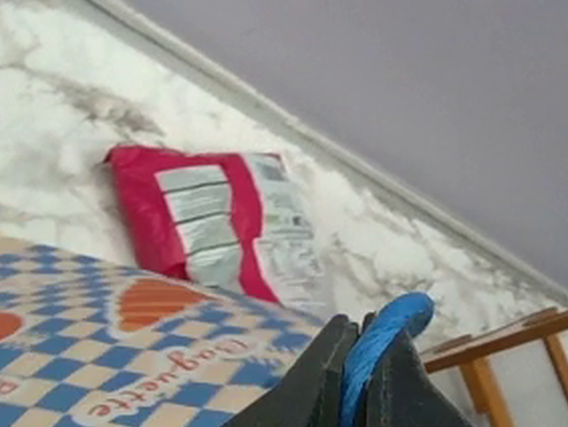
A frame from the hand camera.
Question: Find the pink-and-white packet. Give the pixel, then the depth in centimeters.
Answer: [208, 218], 65.2 cm

